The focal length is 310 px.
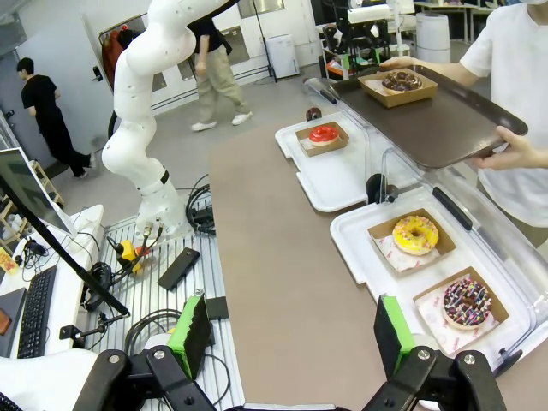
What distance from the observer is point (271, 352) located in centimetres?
51.3

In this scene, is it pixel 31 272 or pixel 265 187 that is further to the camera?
pixel 31 272

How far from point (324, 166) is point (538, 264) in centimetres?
60.9

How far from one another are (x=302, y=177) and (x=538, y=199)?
62.2 centimetres

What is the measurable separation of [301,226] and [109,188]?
2832 mm

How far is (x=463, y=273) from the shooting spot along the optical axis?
49.2 centimetres

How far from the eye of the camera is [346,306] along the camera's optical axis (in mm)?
546

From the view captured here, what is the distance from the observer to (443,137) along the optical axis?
1.557 feet

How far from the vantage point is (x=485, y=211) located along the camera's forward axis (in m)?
0.566

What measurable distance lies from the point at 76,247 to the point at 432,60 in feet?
11.204

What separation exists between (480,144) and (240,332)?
0.552 metres

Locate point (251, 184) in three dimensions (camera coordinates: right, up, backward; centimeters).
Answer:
(-6.7, 7.8, -88.8)

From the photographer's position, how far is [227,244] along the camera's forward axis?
73.4 centimetres

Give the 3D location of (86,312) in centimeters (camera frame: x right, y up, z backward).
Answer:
(-60.1, -32.2, -83.1)

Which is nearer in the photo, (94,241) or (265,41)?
(94,241)

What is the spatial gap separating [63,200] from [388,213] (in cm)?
363.2

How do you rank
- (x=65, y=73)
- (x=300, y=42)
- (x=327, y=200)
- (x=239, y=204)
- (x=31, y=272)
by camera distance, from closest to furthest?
(x=327, y=200)
(x=239, y=204)
(x=31, y=272)
(x=65, y=73)
(x=300, y=42)

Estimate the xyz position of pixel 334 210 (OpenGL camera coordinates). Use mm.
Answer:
(138, 3, -705)

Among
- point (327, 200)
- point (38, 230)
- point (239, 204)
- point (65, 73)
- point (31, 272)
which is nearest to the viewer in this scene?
point (38, 230)

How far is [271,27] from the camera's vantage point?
12.152ft

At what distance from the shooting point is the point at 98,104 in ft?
11.639

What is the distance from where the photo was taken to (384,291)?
536mm
